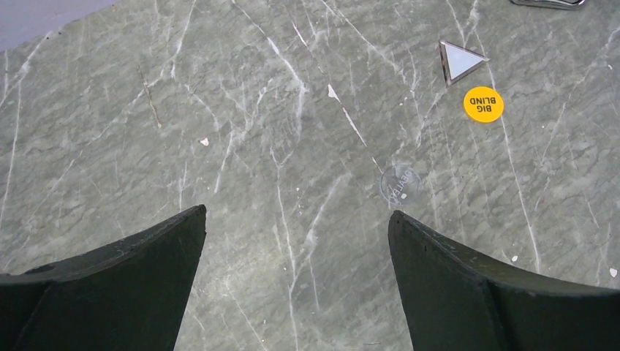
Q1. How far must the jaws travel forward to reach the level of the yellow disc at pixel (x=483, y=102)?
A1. roughly 249 mm

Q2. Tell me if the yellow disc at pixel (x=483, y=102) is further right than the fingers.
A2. yes

